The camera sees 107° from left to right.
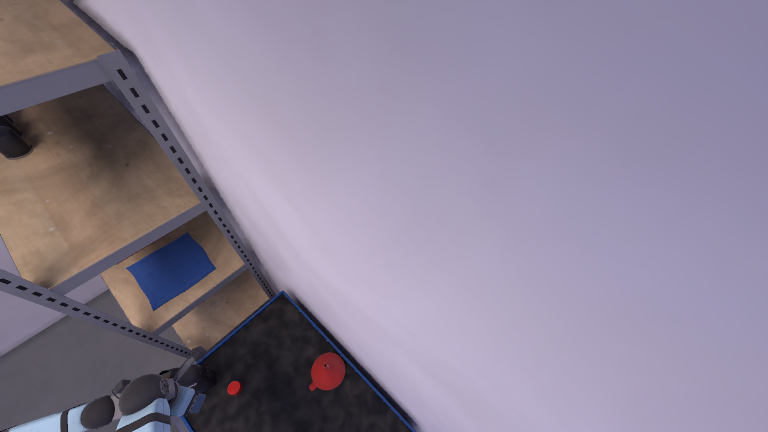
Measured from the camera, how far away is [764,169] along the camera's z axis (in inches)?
3.42

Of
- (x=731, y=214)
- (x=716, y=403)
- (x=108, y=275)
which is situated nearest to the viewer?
(x=731, y=214)

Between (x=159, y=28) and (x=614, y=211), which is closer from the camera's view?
(x=614, y=211)

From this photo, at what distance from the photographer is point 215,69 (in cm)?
33.2

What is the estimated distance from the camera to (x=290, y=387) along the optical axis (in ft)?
3.15

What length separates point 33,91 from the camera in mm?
486

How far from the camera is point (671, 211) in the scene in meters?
0.11

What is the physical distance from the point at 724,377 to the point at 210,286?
4.382ft

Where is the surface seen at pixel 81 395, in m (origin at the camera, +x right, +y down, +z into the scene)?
(-1.752, 1.039, 1.671)

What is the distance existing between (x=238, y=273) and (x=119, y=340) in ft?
4.49

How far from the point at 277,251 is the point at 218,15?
0.63 m

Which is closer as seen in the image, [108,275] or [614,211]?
[614,211]

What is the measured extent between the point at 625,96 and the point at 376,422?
1.09 metres

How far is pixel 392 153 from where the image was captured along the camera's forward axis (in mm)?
203

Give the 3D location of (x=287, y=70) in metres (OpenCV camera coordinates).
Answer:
(-0.077, -0.117, 0.231)

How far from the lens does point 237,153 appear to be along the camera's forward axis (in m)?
0.48

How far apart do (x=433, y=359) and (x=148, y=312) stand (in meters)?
1.16

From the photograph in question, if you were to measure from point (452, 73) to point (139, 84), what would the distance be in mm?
723

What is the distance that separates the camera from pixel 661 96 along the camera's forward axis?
93 mm

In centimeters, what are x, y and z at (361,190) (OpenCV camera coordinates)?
(-2.1, -2.3, 26.6)

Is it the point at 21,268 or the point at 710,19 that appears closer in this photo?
the point at 710,19

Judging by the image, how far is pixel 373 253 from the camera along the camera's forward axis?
1.102 ft

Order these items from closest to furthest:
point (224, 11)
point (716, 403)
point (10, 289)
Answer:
point (716, 403)
point (224, 11)
point (10, 289)
